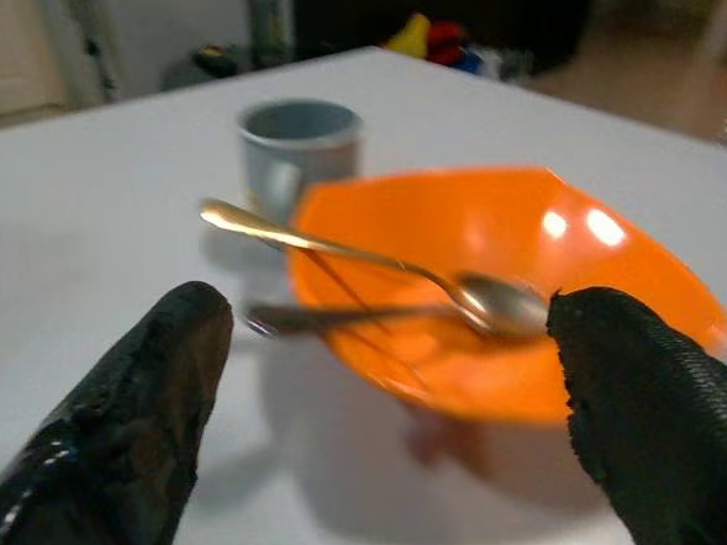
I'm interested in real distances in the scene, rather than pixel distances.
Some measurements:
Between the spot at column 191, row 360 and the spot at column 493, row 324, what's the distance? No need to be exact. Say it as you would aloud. Eight inches.
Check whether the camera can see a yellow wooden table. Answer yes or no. No.
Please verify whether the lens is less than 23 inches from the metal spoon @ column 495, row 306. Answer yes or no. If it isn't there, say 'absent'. Yes.
